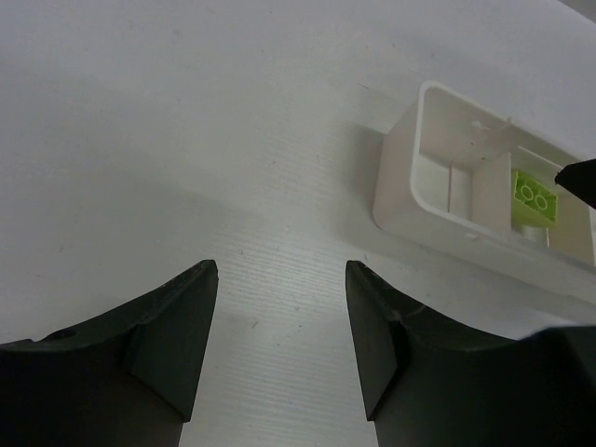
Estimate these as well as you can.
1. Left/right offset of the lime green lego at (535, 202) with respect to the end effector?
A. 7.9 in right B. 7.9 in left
A. 7.9 in right
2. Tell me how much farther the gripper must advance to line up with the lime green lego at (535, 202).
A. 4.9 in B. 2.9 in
A. 4.9 in
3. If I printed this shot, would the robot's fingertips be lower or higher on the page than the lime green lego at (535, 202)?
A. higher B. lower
B. lower
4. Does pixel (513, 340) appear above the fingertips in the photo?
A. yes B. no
B. no
